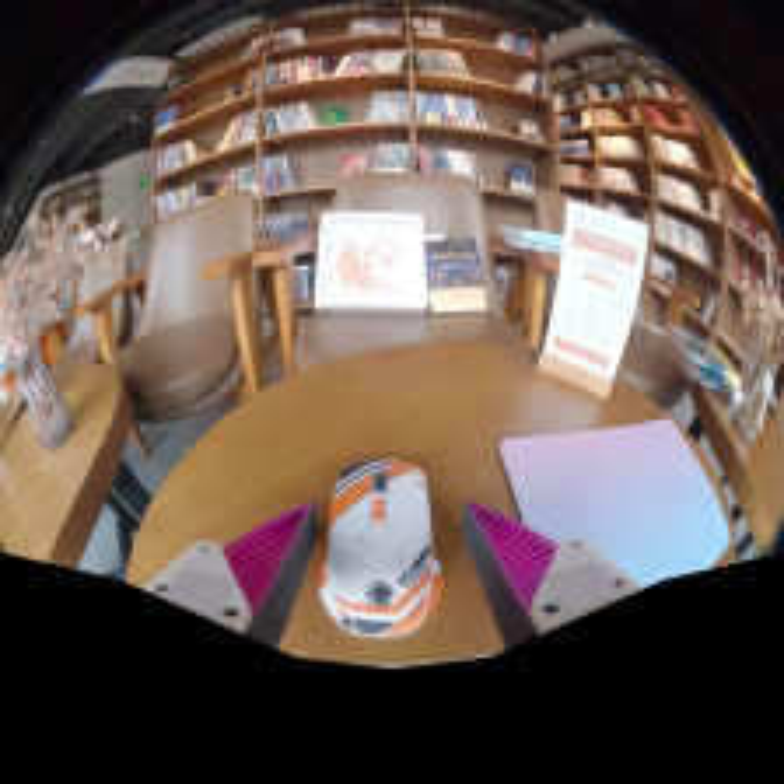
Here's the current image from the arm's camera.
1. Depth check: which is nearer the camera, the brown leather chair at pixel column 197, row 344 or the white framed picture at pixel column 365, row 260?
The brown leather chair
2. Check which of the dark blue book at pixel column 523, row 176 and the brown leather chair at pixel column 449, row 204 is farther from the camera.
The dark blue book
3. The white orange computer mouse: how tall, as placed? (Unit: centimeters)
About 4 centimeters
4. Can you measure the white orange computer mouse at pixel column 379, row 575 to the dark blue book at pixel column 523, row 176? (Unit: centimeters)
About 201 centimeters
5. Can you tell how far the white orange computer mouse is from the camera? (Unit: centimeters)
About 13 centimeters
